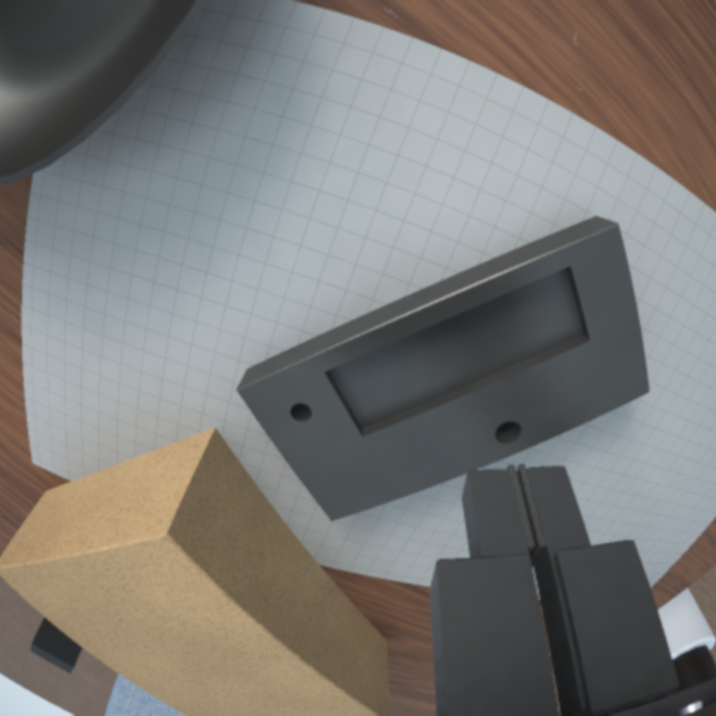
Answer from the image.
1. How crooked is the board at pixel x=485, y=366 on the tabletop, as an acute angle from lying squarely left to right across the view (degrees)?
~26°
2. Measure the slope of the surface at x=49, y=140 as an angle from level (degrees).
~53°
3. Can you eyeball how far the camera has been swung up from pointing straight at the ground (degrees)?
~26°
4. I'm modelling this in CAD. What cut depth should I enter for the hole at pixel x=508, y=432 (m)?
~0.009 m
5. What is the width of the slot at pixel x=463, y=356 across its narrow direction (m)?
~0.032 m
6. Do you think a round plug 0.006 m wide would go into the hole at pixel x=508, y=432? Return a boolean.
True
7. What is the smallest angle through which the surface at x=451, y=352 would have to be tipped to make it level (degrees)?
~0°
